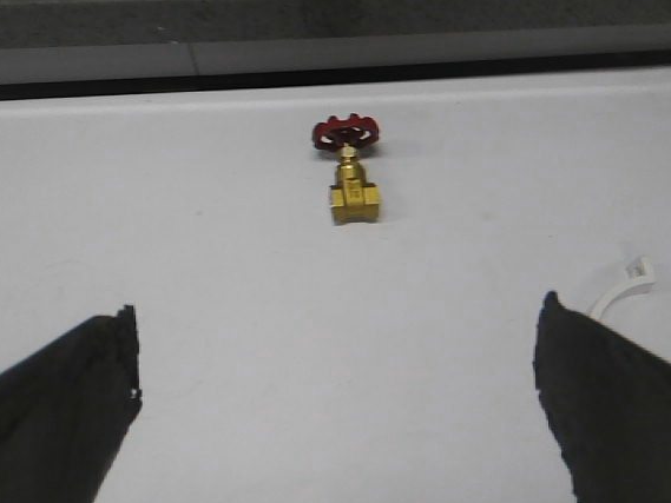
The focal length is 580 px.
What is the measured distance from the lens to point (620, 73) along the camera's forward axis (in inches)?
19.77

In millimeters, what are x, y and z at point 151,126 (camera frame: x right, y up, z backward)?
(-149, 101, -464)

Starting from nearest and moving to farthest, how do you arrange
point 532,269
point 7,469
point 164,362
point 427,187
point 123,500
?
1. point 7,469
2. point 123,500
3. point 164,362
4. point 532,269
5. point 427,187

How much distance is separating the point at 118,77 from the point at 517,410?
1.294 feet

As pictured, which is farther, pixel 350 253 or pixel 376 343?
pixel 350 253

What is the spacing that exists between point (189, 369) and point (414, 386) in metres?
0.144

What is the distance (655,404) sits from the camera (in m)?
0.074

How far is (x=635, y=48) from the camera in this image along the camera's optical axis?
493 millimetres

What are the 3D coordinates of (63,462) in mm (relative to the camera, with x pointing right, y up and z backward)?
(-36, -28, -78)

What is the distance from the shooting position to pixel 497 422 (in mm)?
366

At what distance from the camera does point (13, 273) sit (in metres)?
0.403

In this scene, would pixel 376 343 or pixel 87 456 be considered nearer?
pixel 87 456

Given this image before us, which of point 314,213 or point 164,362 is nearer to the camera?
point 164,362

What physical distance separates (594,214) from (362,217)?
0.174 metres

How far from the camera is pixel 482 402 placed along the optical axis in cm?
37.1

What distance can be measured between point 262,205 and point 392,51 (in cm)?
16.9

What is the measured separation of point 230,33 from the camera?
0.422m

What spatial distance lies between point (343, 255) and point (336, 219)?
2.9 cm

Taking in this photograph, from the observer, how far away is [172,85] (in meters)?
0.482

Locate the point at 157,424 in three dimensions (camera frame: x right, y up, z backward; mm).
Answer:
(-109, -105, -361)

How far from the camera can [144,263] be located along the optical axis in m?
0.410

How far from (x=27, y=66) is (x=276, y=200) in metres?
0.224

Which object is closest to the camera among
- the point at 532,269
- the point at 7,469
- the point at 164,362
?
the point at 7,469
